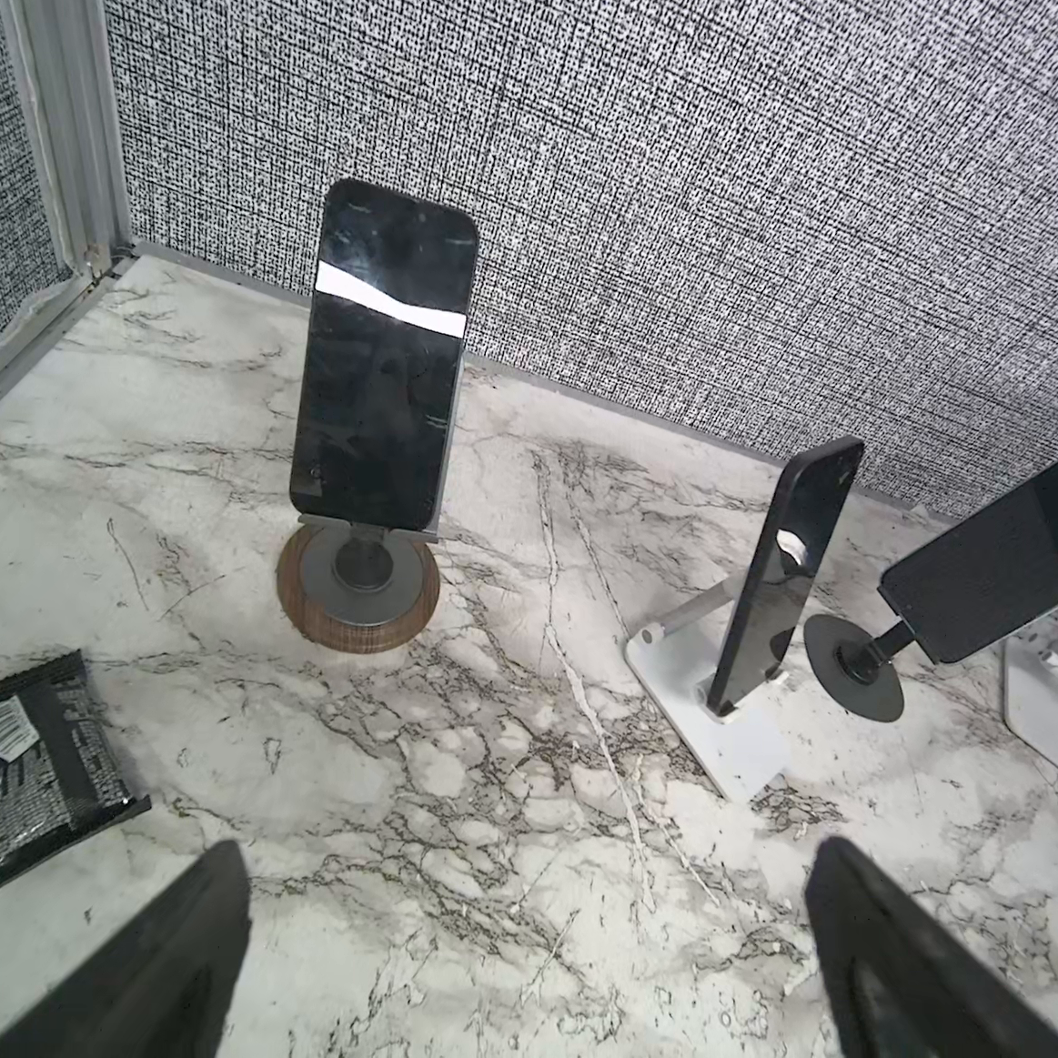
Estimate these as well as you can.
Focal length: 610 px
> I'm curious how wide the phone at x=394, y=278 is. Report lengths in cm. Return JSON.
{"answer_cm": 7.3}
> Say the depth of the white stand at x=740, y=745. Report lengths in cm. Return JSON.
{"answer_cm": 37.7}
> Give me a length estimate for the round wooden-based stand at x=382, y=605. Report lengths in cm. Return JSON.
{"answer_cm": 9.1}
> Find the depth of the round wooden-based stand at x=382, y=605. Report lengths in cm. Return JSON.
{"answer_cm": 35.0}
